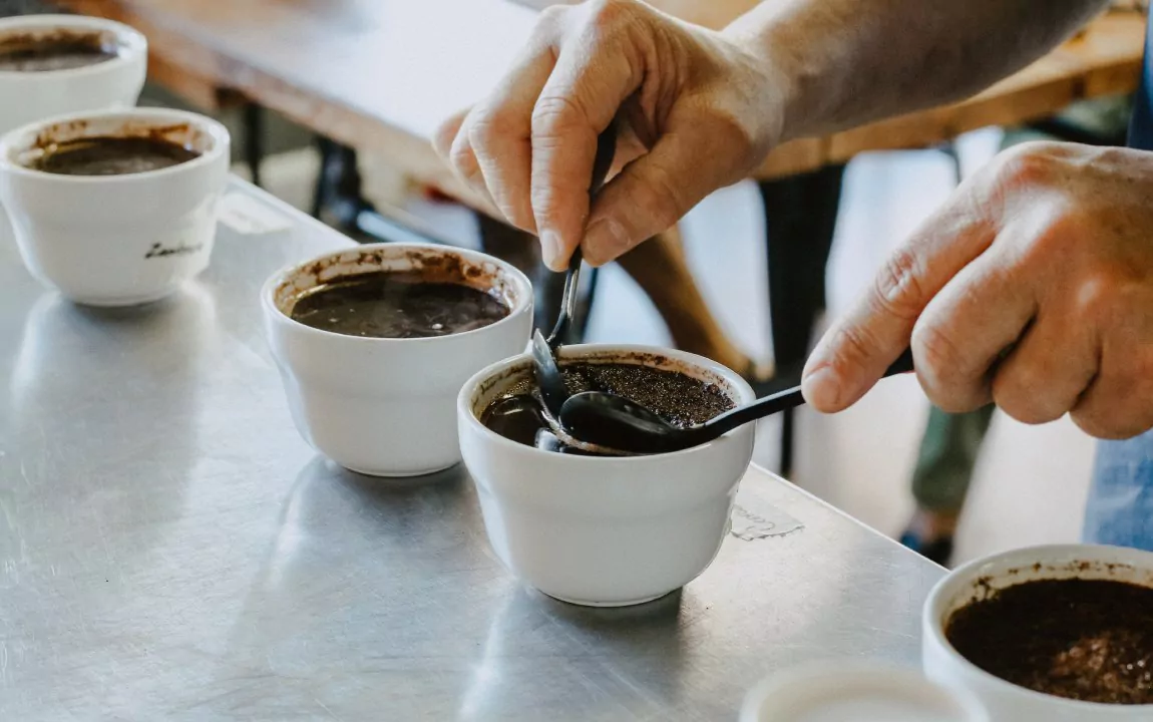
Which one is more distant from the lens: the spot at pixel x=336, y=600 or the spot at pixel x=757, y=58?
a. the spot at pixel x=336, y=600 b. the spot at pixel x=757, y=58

b. the spot at pixel x=757, y=58

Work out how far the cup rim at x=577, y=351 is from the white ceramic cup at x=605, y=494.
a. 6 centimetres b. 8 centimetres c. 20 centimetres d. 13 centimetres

b. 8 centimetres

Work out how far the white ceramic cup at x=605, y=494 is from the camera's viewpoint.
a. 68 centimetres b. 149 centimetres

a. 68 centimetres

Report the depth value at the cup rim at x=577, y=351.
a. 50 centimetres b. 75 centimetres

b. 75 centimetres

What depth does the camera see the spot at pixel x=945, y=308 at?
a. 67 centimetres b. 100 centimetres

a. 67 centimetres

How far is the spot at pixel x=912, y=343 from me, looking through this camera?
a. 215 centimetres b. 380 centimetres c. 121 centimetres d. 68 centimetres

d. 68 centimetres

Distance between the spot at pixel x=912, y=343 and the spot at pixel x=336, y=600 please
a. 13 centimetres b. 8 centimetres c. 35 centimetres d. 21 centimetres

d. 21 centimetres

